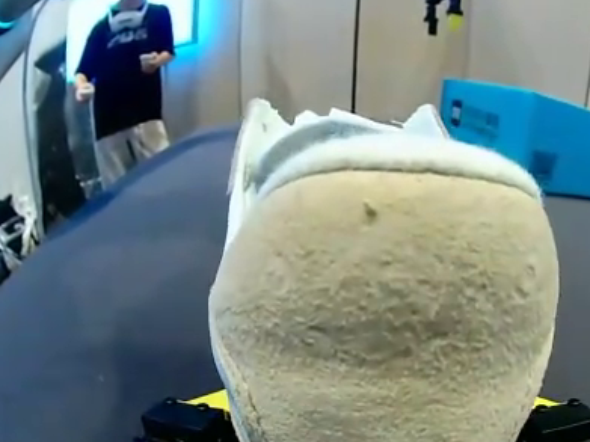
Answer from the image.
- Quick one: depth of the spot at pixel (539, 115) (centimeters)? No need to be exact.
- 30 cm
- Can you estimate how far the spot at pixel (144, 128) is from the spot at pixel (254, 287) (centimeters)? No need to be exact.
- 160 cm
- I need to know which is nearer the camera, the spot at pixel (432, 340) or the spot at pixel (509, 44).
- the spot at pixel (432, 340)
- Please tell me the depth of the spot at pixel (144, 128) as seen from the camera. I need it in centimeters. No need to be exact.
- 139 cm
- Along the viewing direction, how far away is the spot at pixel (254, 287) (centimeters)? No need to be exact.
- 6 cm
